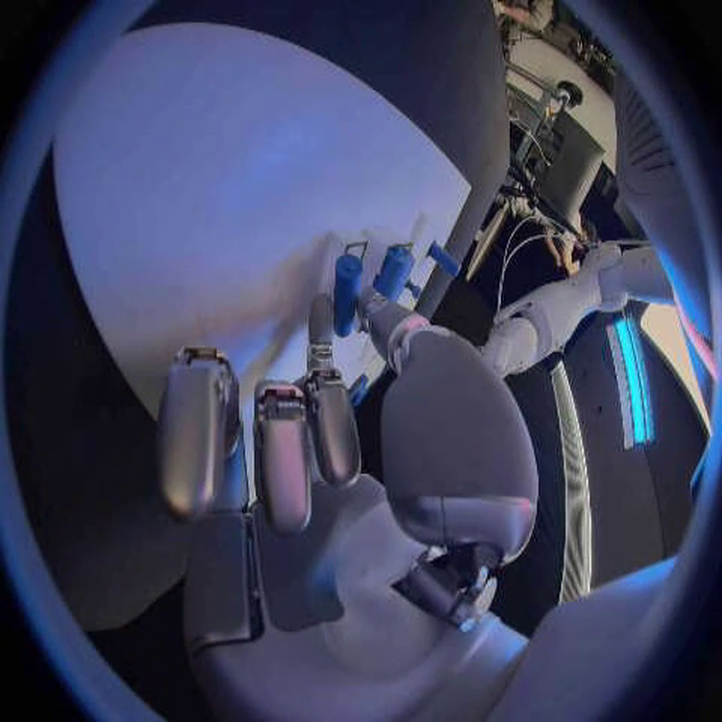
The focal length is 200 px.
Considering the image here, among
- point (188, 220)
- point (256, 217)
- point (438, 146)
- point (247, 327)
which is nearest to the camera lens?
point (188, 220)

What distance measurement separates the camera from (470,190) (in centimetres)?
24.8

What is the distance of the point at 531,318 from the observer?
0.31 metres

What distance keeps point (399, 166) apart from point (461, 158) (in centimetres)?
13.0

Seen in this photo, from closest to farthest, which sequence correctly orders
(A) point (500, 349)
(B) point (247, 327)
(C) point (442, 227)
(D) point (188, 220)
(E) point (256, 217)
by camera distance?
(D) point (188, 220) < (E) point (256, 217) < (B) point (247, 327) < (C) point (442, 227) < (A) point (500, 349)

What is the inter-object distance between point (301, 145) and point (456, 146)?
18.1 cm

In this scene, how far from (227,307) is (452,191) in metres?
0.26

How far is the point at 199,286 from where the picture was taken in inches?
2.52

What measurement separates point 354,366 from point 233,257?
0.22m

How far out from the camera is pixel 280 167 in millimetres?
63

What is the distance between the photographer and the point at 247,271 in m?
0.08

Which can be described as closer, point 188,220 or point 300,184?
point 188,220

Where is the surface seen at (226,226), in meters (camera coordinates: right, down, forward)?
(-0.049, -0.040, 0.061)

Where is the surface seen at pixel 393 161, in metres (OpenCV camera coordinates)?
(0.024, -0.102, 0.106)

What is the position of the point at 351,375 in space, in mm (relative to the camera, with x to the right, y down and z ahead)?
(-8, 18, 297)

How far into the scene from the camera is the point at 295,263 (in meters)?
0.10

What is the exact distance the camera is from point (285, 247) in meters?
0.09

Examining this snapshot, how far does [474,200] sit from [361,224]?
33.7 cm

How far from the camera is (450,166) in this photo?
16.0 centimetres

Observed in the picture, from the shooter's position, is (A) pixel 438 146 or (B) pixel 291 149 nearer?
(B) pixel 291 149

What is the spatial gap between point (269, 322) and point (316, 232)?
0.05m

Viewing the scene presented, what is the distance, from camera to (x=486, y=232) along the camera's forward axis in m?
1.27

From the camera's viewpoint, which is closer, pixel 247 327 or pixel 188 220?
pixel 188 220
